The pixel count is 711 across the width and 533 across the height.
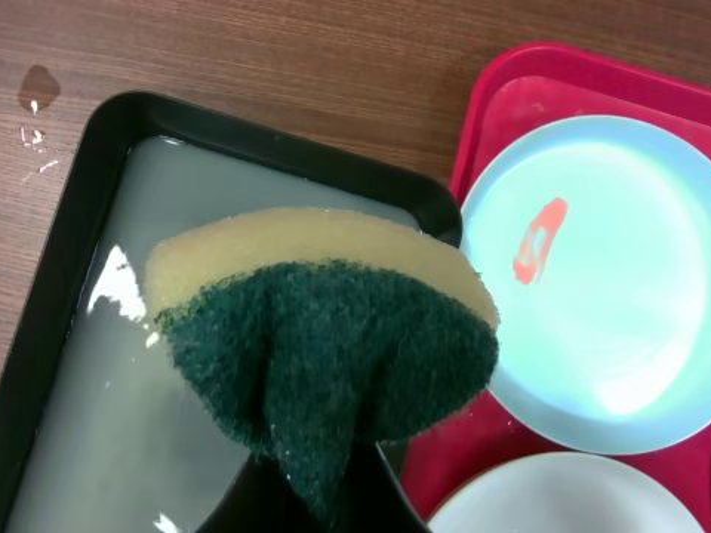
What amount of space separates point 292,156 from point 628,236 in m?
0.203

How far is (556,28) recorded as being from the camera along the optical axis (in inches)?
12.11

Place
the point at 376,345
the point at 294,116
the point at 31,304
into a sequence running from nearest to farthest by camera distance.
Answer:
the point at 376,345, the point at 31,304, the point at 294,116

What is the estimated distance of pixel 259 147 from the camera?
24.5 centimetres

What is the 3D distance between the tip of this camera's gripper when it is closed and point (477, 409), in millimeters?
199

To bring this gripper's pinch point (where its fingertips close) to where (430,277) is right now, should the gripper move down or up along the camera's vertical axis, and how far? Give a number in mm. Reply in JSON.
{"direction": "up", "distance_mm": 32}

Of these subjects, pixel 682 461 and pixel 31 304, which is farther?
pixel 682 461

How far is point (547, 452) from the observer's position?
279 millimetres

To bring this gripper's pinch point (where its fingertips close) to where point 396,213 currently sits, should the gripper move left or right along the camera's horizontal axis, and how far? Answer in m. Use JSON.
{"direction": "right", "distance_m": 0.031}

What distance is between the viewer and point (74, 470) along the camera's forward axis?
0.236m

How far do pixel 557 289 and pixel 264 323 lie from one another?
0.831ft

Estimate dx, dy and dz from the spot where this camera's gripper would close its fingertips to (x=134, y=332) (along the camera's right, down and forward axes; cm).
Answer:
(-11.0, 0.1, 15.2)

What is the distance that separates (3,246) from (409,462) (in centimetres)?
24.8

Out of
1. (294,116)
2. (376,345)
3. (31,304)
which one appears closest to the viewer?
(376,345)

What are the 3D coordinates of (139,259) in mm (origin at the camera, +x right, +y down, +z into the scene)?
(-116, -4, 251)

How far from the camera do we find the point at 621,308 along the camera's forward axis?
29.0 centimetres

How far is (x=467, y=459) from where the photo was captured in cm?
27.1

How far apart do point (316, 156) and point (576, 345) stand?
0.183m

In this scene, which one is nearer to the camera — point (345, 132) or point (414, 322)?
point (414, 322)

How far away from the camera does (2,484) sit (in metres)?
0.217

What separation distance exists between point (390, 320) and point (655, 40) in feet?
1.128

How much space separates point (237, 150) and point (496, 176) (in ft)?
0.478

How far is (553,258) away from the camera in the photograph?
286 millimetres

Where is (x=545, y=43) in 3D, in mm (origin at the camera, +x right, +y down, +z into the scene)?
(109, -129, 285)

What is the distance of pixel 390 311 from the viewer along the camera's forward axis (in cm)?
7.0

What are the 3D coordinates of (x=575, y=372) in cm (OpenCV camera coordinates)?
(12.4, 6.0, 28.2)

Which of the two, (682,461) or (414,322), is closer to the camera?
(414,322)
